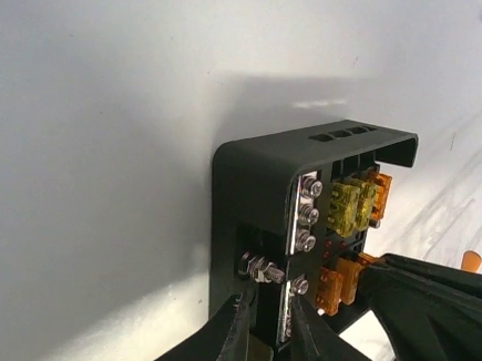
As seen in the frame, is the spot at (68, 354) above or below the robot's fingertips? The spot at (68, 354) appears below the robot's fingertips in the frame.
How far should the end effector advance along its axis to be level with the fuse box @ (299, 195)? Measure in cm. The approach-axis offset between the TCP and the fuse box is 2.2 cm.
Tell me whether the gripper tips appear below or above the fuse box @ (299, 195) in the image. In the image, the gripper tips are below the fuse box @ (299, 195).
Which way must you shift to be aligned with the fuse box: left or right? Compared with the jaws, the fuse box is off to the right.
